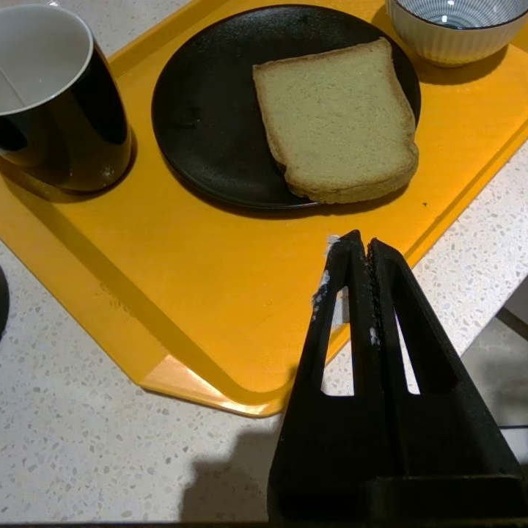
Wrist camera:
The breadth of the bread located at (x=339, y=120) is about eleven centimetres.
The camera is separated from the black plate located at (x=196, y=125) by thirty-six centimetres.
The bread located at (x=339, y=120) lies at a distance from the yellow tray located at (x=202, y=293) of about sixteen centimetres.
